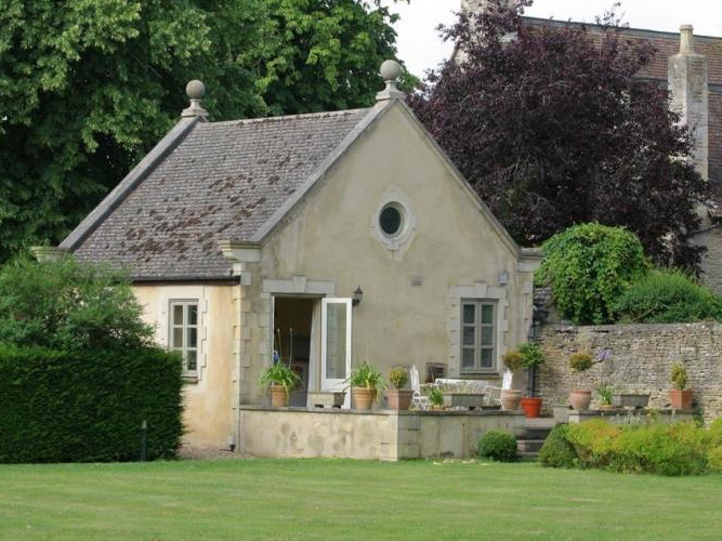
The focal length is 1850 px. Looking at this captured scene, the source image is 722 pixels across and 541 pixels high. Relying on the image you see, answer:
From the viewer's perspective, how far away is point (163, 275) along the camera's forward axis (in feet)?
106

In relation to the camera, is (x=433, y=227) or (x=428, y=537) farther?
(x=433, y=227)

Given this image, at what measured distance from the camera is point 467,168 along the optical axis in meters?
44.2

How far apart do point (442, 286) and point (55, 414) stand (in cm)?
932

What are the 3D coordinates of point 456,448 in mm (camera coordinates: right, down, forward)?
(1518, 2838, 29421)

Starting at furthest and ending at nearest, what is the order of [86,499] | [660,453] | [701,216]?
[701,216]
[660,453]
[86,499]

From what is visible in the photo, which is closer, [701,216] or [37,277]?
[37,277]

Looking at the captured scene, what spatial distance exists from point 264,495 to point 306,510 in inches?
80.5

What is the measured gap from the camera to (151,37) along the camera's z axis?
123ft

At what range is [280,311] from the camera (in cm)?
3471

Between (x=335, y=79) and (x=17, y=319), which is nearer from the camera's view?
(x=17, y=319)

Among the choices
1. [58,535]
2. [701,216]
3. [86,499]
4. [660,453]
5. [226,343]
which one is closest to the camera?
[58,535]

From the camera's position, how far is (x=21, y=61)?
3752 cm

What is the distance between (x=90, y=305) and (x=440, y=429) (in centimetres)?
589

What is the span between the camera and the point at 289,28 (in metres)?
50.4

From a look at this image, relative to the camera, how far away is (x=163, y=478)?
2408 centimetres

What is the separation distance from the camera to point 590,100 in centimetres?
4366

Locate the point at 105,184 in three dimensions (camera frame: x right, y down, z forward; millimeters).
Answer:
(-5547, -1869, 40077)

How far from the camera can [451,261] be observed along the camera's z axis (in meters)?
34.1

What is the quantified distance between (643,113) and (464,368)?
473 inches

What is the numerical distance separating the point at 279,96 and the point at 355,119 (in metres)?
17.6

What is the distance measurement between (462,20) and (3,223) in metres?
14.2

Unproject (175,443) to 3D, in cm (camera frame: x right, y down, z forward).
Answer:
(-286, 267, 2848)
